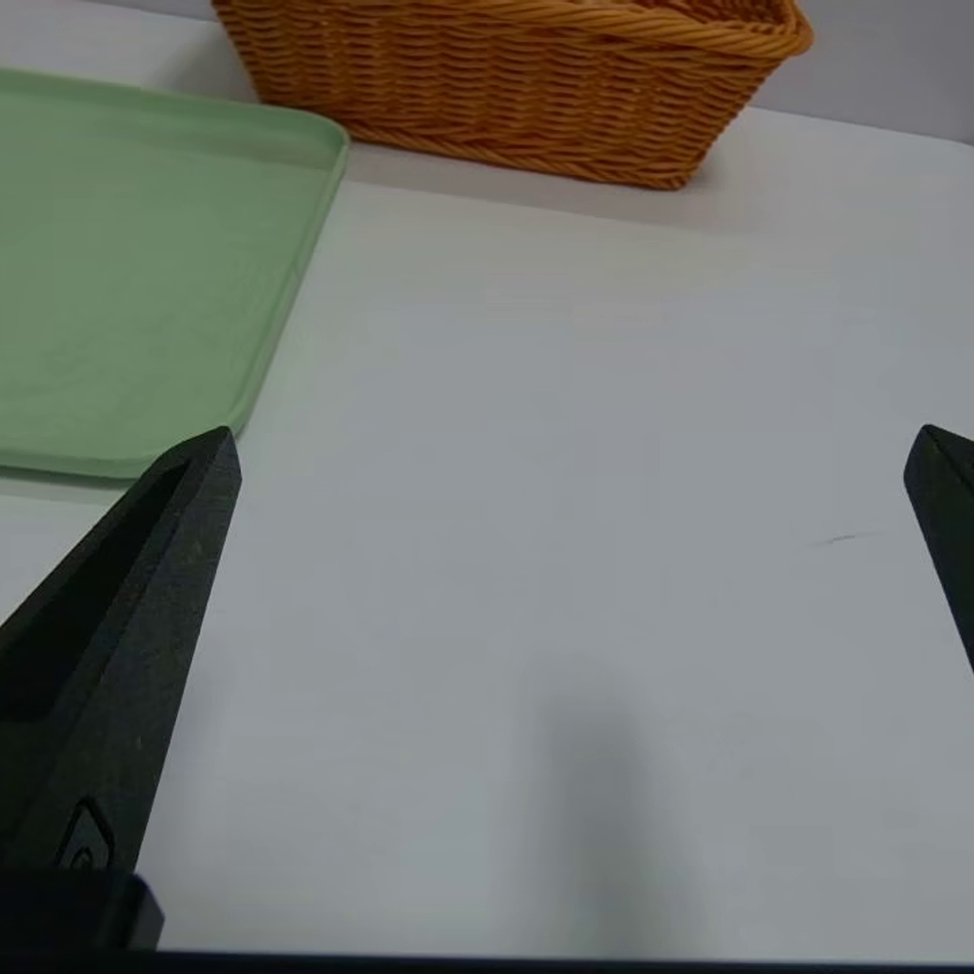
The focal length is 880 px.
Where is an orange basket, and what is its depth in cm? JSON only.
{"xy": [517, 87], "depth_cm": 41.3}
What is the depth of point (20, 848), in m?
0.063
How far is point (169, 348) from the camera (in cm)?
30.1
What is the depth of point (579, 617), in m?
0.242
